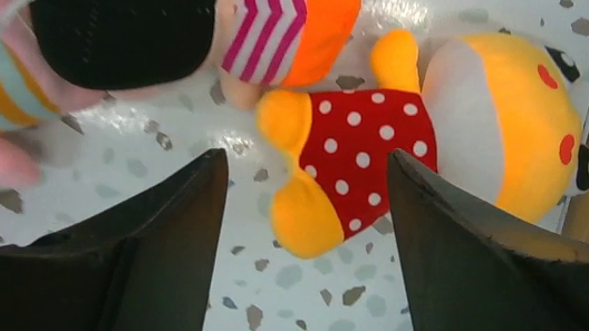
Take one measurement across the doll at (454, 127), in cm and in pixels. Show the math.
Physical size ~ 16.2 cm
Endpoints: (286, 154), (573, 108)
Size in the image = sqrt((573 - 286)**2 + (154 - 108)**2) = 291 px
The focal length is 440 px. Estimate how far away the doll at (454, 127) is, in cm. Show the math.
Depth = focal length * physical size / size in the image = 440 * 16.2 / 291 = 24.5 cm
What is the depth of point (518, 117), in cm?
22.5
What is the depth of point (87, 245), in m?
0.070
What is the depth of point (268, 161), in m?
0.304
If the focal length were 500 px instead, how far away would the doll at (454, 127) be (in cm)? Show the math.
Depth = focal length * physical size / size in the image = 500 * 16.2 / 291 = 27.8 cm
